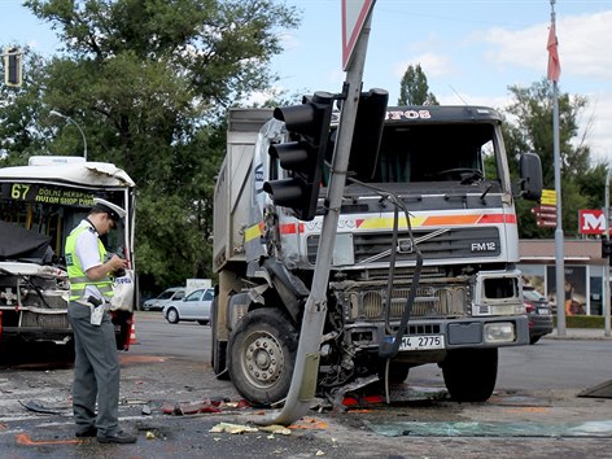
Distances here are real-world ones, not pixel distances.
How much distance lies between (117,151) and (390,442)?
39008 mm

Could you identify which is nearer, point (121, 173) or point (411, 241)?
point (411, 241)

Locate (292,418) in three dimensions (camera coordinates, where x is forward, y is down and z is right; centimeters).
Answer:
(821, 160, -12)

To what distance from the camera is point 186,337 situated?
25.2 metres

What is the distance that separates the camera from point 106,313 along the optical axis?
7.91m

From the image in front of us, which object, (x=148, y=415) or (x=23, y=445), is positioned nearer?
(x=23, y=445)

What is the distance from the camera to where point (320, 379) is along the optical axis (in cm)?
994

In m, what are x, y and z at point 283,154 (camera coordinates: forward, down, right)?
(7.72, -0.59, -0.18)

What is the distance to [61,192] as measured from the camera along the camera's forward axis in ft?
49.4

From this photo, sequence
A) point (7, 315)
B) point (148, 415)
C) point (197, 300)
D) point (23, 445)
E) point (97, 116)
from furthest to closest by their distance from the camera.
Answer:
point (97, 116) → point (197, 300) → point (7, 315) → point (148, 415) → point (23, 445)

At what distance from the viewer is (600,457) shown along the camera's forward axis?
7.50 metres

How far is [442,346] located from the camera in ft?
30.9

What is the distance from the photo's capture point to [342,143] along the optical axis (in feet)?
25.8

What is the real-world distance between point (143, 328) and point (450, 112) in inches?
885

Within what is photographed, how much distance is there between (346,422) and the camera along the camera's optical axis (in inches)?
350

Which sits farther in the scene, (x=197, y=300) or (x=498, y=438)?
(x=197, y=300)

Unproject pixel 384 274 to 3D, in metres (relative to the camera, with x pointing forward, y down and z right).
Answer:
(9.51, 0.44, 0.76)

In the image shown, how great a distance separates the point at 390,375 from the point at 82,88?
114ft

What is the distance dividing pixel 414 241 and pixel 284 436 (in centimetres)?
245

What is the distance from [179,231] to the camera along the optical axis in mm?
45304

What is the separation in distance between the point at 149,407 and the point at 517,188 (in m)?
4.42

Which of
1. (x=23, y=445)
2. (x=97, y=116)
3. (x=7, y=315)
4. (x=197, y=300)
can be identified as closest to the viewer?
(x=23, y=445)

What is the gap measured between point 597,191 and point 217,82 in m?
39.7
